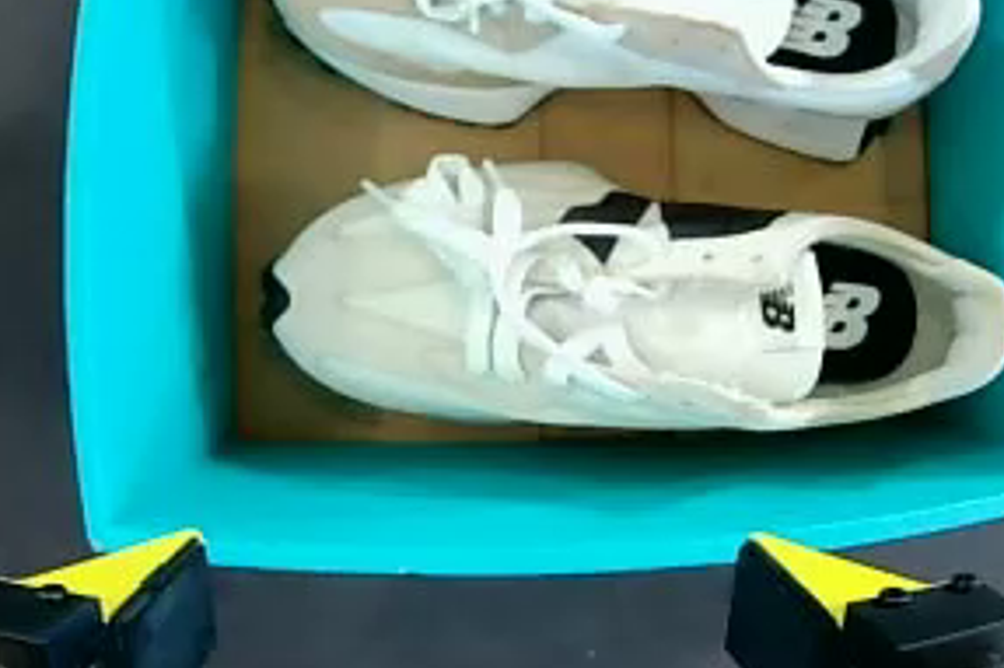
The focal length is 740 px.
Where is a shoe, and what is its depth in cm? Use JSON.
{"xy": [470, 292], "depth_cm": 24.9}
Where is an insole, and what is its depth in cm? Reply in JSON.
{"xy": [841, 29], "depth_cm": 28.6}
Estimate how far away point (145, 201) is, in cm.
23.6
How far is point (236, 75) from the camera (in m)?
0.324
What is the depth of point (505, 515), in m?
0.228
